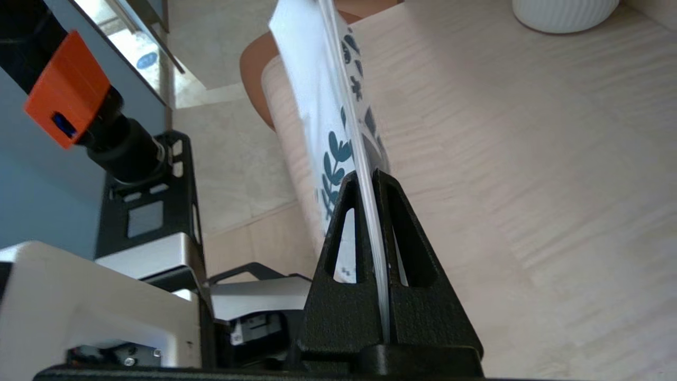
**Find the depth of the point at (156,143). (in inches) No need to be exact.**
Roughly 23 in.

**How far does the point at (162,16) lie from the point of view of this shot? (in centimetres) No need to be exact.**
Somewhere near 227 cm.

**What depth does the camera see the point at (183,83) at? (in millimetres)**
Somewhere near 1954 mm.

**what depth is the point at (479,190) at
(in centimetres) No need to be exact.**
Approximately 26 cm.

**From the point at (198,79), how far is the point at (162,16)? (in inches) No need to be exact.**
~29 in

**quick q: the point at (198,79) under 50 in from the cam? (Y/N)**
N

